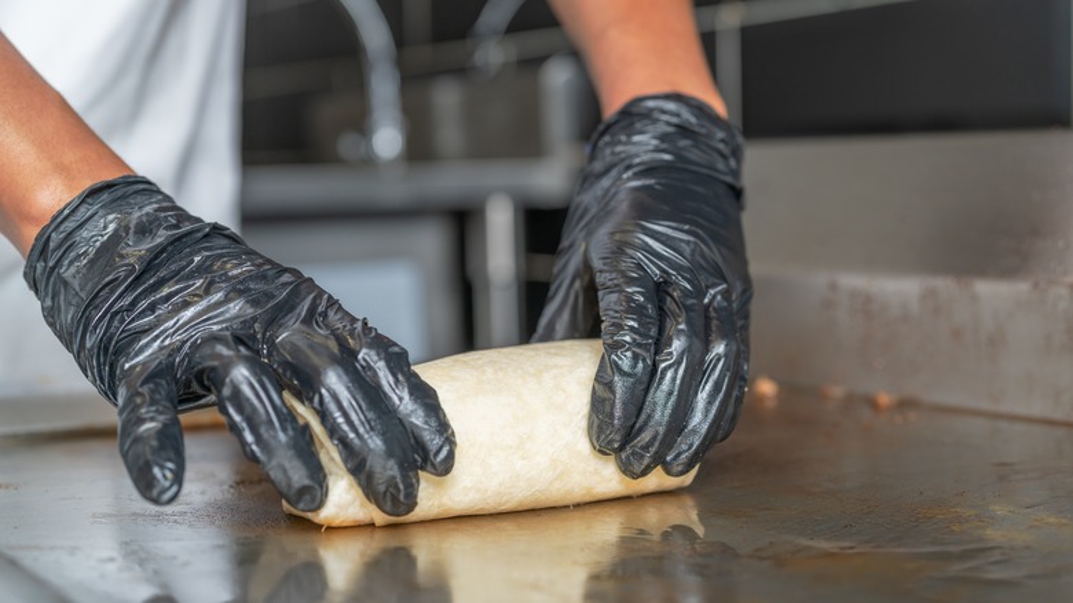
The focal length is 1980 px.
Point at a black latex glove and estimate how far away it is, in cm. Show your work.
Pixel: (227, 350)
Opposite edges: (37, 238), (442, 474)
Span in the image = sqrt((442 - 37)^2 + (474 - 238)^2) = 469 px
Actual span ≈ 18.9 cm
Distance = focal length * actual span / span in the image = 1980 * 18.9 / 469 = 79.8 cm
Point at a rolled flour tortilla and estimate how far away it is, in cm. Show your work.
Pixel: (498, 439)
Opposite edges: (284, 505), (692, 472)
Span in the image = sqrt((692 - 284)^2 + (505 - 472)^2) = 409 px
Actual span ≈ 17.5 cm
Distance = focal length * actual span / span in the image = 1980 * 17.5 / 409 = 84.7 cm
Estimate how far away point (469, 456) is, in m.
0.832
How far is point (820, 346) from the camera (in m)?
1.122
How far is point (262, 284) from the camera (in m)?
0.820
